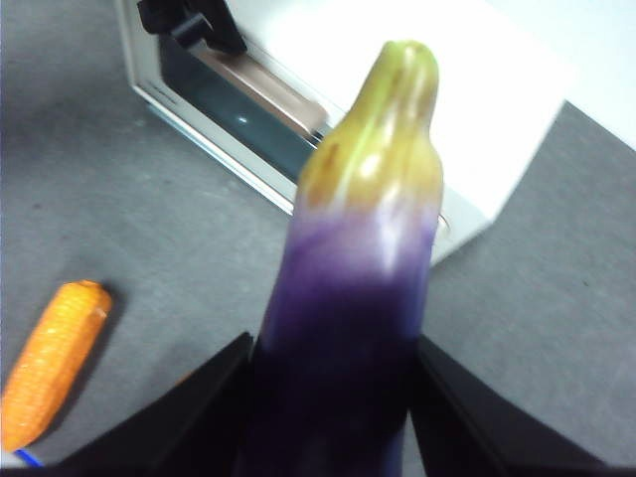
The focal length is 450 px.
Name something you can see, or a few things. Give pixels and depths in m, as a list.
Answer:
- eggplant [353,298]: 0.091 m
- oven [466,109]: 0.349 m
- tabletop [119,200]: 0.458 m

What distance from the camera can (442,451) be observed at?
0.09m

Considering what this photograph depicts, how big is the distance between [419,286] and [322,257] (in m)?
0.02

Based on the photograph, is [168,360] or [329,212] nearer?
[329,212]

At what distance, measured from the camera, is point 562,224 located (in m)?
0.60

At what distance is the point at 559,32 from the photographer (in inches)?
25.18

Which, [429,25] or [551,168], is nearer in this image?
[429,25]

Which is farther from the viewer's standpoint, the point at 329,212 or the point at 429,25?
the point at 429,25

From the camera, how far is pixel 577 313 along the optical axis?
1.799ft

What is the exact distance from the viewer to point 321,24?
345 millimetres

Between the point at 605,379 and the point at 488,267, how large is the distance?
0.18m

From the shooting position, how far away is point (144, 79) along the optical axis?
46.1 cm

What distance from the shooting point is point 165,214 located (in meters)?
0.47

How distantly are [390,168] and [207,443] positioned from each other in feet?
0.21

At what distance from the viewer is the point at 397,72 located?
101 mm

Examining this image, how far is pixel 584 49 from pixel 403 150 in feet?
2.27

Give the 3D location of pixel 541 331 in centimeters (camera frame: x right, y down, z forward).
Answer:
(25.0, 11.0, 52.4)

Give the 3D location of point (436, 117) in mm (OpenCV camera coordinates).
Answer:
(83, -90, 338)
